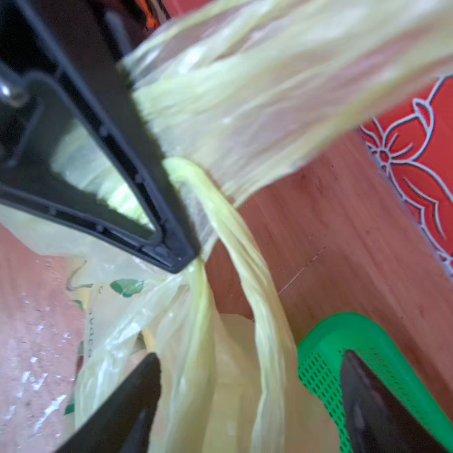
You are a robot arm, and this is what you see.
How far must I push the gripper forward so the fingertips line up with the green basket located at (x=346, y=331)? Roughly 0.163 meters.
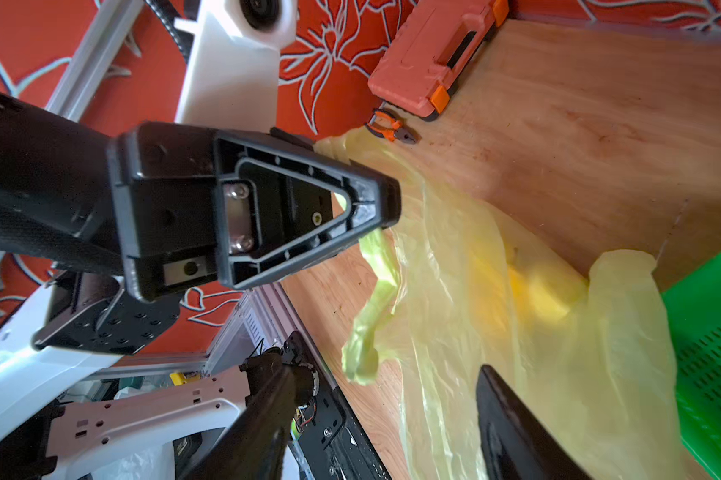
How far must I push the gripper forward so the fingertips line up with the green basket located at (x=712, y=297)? Roughly 0.150 meters.
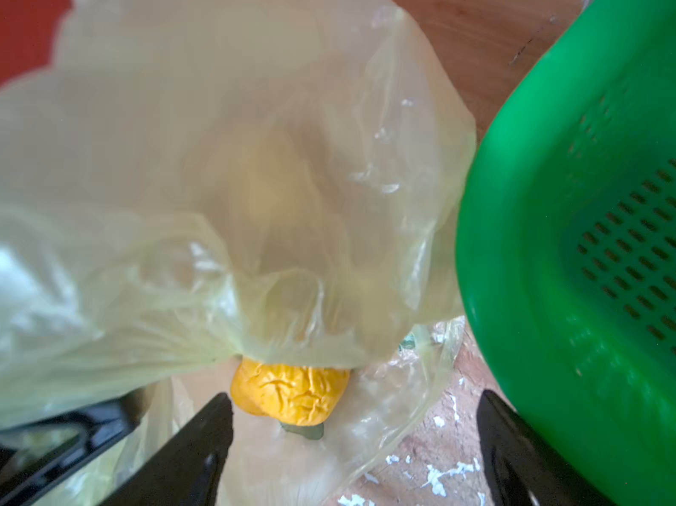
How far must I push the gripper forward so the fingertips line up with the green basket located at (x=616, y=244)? Roughly 0.068 meters.
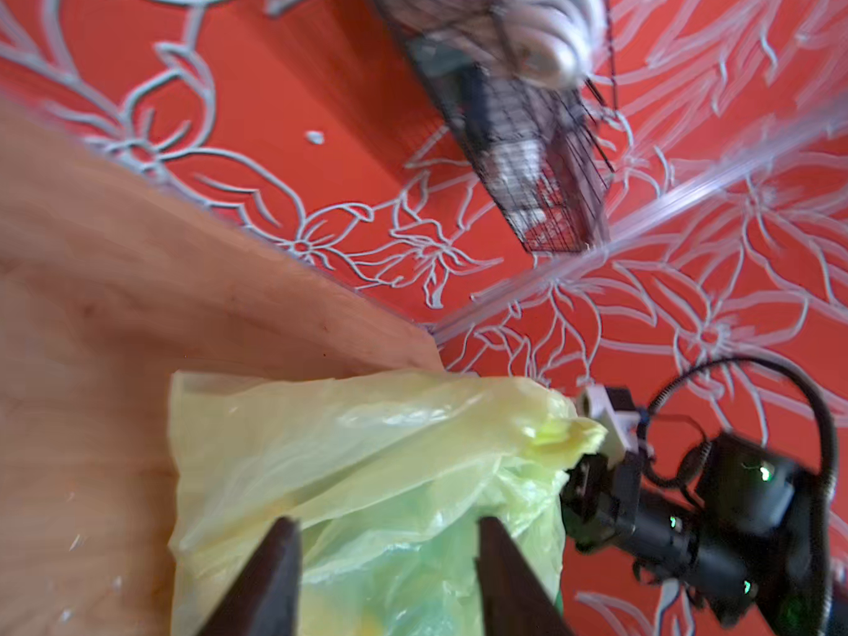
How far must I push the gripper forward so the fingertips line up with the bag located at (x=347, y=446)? Roughly 0.101 meters.
